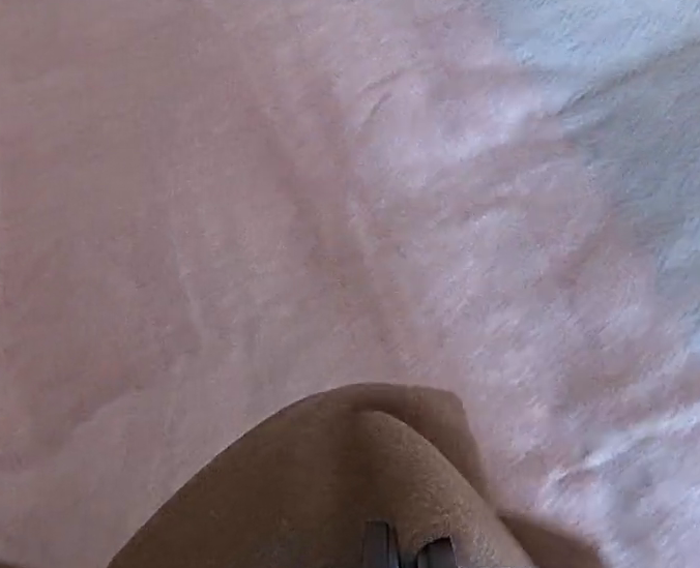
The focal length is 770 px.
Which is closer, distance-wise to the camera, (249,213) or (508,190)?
(508,190)

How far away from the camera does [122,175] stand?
0.485m

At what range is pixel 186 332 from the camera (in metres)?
0.392

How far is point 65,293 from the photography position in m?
0.464

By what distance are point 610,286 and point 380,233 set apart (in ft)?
0.370

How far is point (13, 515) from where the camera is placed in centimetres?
40.6

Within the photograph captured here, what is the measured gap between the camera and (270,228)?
0.396 m

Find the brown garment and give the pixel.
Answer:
(345, 477)

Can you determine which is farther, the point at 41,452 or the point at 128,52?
the point at 128,52

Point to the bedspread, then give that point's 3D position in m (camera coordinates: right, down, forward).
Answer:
[148, 157], at (-0.129, -0.082, 0.478)

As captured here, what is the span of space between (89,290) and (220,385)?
5.43 inches

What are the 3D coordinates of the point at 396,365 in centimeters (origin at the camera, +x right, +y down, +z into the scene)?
(1.9, 3.4, 32.2)

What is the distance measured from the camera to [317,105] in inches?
16.64

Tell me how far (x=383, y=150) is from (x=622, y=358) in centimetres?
16.5

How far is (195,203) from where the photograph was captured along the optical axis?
43.5 cm

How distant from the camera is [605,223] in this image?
0.309 meters

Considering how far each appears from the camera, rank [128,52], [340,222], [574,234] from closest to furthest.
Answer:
[574,234]
[340,222]
[128,52]

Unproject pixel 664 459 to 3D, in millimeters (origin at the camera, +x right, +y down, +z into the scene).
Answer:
(112, 61, 253)

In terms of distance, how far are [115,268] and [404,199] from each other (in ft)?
0.616
